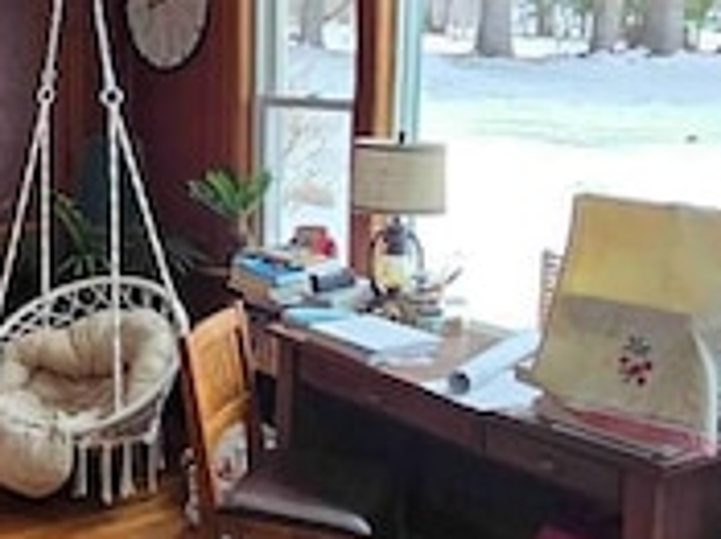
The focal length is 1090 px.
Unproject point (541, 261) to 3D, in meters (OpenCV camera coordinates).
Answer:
(0.46, -0.03, 3.30)

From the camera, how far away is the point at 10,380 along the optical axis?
3.82 metres

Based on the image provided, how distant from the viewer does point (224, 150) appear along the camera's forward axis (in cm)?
427

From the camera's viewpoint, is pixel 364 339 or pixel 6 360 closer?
pixel 364 339

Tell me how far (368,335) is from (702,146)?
0.97 meters

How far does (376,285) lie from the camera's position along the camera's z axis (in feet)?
11.7

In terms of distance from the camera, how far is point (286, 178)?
4.27m

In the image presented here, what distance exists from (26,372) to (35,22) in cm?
149

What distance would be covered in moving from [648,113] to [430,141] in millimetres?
605

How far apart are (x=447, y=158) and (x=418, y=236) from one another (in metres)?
0.42

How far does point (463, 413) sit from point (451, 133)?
3.99 feet

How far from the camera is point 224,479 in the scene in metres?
3.21

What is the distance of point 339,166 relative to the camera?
159 inches

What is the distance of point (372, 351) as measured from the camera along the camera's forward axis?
3.01m

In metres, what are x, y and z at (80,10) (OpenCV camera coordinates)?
(-1.20, -1.12, 4.49)

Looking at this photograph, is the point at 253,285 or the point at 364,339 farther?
the point at 253,285

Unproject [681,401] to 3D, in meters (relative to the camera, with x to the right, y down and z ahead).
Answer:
(0.60, 0.26, 2.47)

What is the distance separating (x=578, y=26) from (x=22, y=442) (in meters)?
2.12

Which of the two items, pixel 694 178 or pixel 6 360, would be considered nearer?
pixel 694 178

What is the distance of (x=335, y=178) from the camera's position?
406 cm

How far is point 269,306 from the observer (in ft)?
11.8
